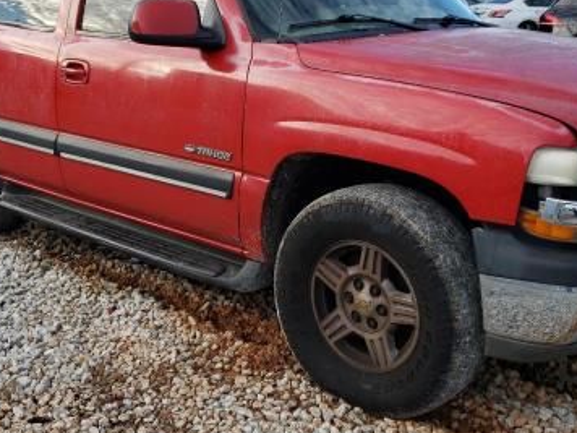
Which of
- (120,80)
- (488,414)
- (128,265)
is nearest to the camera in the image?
(488,414)

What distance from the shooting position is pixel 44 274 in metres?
4.33

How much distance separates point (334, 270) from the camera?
2.89 meters

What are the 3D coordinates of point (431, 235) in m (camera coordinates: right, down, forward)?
(0.46, 0.06, 2.55)

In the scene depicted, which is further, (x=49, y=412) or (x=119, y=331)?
(x=119, y=331)

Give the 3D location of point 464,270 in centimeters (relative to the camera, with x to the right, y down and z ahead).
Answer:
(56, 17, 256)

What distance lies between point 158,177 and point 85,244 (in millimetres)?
1504

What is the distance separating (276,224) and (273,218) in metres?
0.03

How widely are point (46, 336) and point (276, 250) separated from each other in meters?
1.19

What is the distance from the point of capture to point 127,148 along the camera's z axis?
3.59 metres

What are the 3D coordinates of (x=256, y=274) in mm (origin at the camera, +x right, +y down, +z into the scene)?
(-129, 236, 3256)

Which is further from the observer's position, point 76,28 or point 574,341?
point 76,28

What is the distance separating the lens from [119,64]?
352 cm

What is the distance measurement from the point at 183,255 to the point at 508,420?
4.87ft

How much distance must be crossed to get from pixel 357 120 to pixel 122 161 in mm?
1348

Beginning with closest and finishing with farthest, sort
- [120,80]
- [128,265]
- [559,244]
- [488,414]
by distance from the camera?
1. [559,244]
2. [488,414]
3. [120,80]
4. [128,265]

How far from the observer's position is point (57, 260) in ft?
14.9

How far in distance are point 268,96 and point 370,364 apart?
1.06m

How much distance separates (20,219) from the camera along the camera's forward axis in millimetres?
5005

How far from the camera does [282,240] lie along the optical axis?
2984mm

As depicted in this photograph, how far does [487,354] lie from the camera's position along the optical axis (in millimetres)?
2649

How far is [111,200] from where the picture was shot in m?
3.85

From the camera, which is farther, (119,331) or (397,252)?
(119,331)
